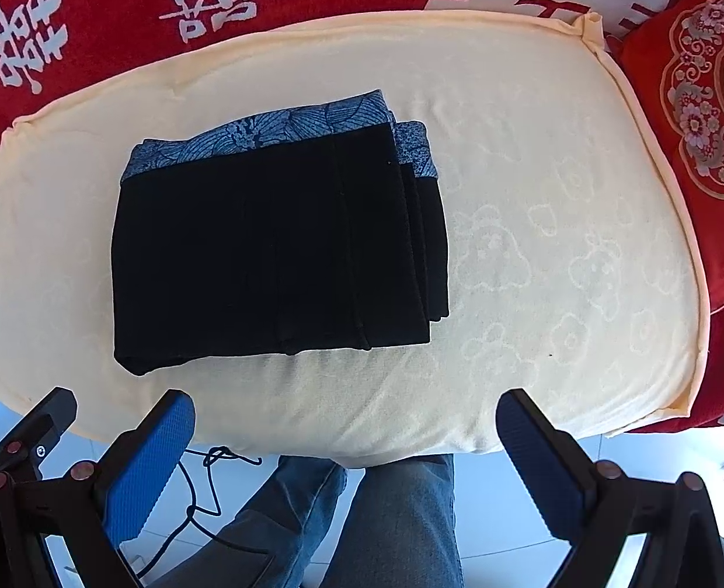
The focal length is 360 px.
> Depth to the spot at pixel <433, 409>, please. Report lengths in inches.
12.6 in
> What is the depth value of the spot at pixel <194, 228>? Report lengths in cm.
27.3 cm
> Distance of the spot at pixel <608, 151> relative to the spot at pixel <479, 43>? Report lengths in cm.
20.4 cm
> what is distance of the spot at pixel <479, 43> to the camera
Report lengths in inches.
13.7 in
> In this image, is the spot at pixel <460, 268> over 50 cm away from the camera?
no
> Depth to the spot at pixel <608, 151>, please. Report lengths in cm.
31.8 cm
